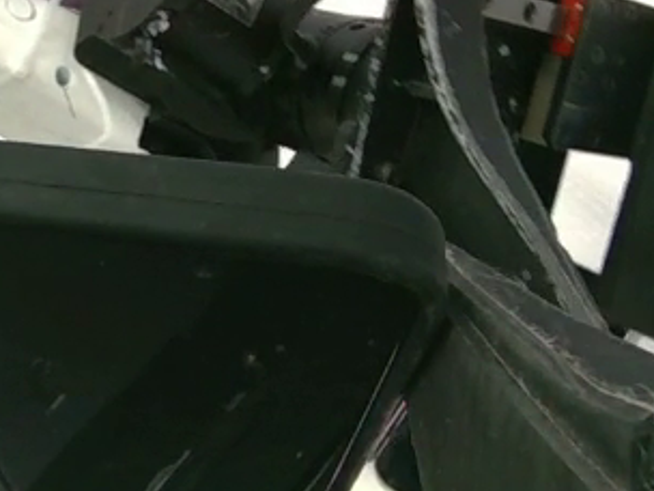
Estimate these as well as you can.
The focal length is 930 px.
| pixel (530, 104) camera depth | 30 cm. |
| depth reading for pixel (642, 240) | 31 cm. |
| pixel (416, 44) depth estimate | 24 cm. |
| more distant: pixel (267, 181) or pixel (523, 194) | Pixel (523, 194). |
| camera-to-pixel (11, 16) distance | 31 cm. |
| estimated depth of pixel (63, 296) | 11 cm. |
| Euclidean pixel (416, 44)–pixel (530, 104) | 8 cm. |
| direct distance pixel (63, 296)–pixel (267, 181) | 3 cm. |
